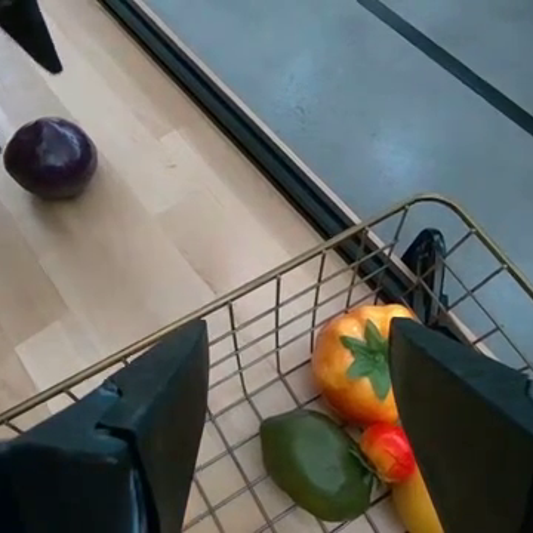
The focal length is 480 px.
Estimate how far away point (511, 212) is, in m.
1.380
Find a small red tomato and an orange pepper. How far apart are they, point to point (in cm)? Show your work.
Small red tomato: at (385, 444), depth ≈ 27.7 cm
Orange pepper: at (348, 360), depth ≈ 29.9 cm
Difference in the image plane ≈ 4.8 cm
Depth difference = 29.9 - 27.7 = 2.2 cm
Distance = √(difference in the image plane² + depth difference²) = √(4.8² + 2.2²) = 5.3 cm
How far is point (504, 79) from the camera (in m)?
1.606
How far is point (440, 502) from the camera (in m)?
0.084
